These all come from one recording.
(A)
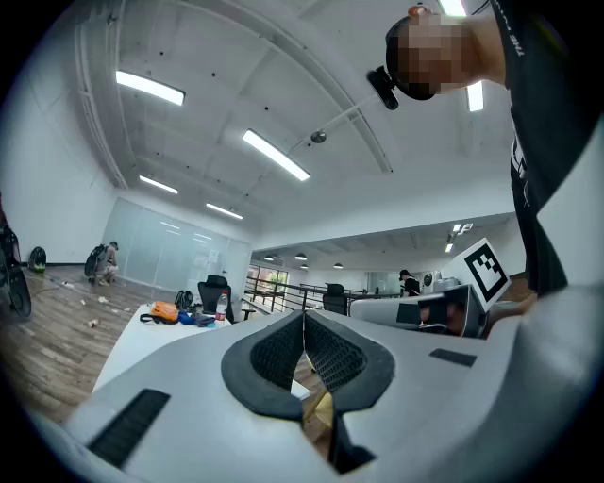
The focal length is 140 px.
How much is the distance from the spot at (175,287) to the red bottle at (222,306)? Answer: 4.87 m
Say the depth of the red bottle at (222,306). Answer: 0.81 m
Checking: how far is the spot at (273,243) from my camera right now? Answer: 4.99 m
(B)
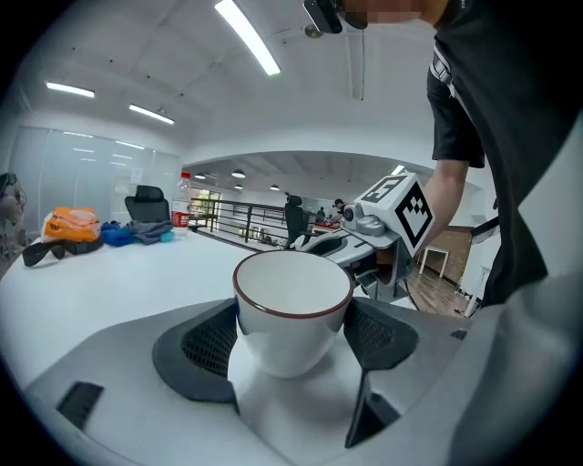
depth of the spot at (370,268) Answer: 0.15 m
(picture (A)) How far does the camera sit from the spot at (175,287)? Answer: 3.68 m
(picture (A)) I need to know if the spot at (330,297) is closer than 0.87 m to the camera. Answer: No
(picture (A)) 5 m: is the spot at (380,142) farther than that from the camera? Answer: No
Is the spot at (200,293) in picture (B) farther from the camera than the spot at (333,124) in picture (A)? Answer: No
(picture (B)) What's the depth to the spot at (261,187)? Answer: 5.14 m
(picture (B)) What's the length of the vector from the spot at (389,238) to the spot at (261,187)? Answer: 5.49 m
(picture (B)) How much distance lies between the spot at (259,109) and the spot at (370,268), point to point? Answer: 4.14 m
